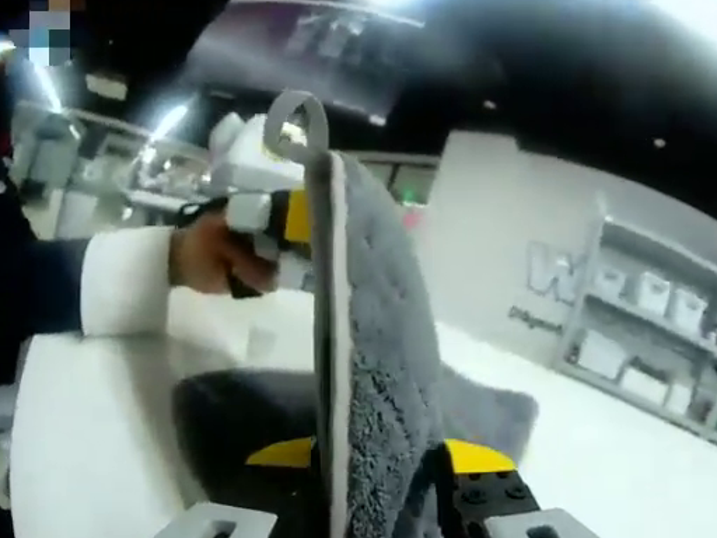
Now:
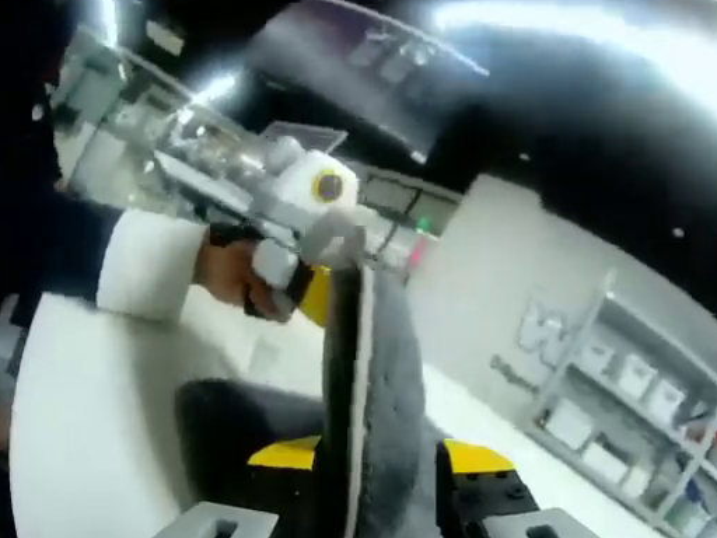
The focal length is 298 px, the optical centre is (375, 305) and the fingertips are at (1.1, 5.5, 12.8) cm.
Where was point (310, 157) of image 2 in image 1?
[255, 121]
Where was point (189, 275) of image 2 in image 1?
[165, 275]
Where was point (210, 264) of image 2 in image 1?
[183, 252]
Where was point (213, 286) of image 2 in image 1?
[193, 279]
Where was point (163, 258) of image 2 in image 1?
[136, 268]
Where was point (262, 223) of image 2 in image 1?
[226, 189]
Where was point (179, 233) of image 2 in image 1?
[147, 238]
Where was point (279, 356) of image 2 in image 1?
[275, 342]
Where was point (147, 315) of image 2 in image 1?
[133, 330]
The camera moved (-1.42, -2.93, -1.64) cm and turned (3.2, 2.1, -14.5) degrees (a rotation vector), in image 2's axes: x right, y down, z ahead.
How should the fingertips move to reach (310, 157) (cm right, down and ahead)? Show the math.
In image 1: (255, 121)
Lens distortion: too large to triangulate
Estimated depth ≈ 19.4 cm
Right of the camera ≈ -4.7 cm
Down from the camera ≈ -10.8 cm
Offset = (right, down, depth) - fingertips = (-4.7, -10.8, 19.4) - (1.1, 5.5, 12.8) = (-5.8, -16.3, 6.6) cm
Between the fingers? no
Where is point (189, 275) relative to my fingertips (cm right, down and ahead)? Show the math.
In image 1: (165, 275)
Lens distortion: too large to triangulate
Estimated depth ≈ 23.3 cm
Right of the camera ≈ -16.9 cm
Down from the camera ≈ -2.8 cm
Offset = (right, down, depth) - fingertips = (-16.9, -2.8, 23.3) - (1.1, 5.5, 12.8) = (-18.0, -8.3, 10.5) cm
Between the fingers? no
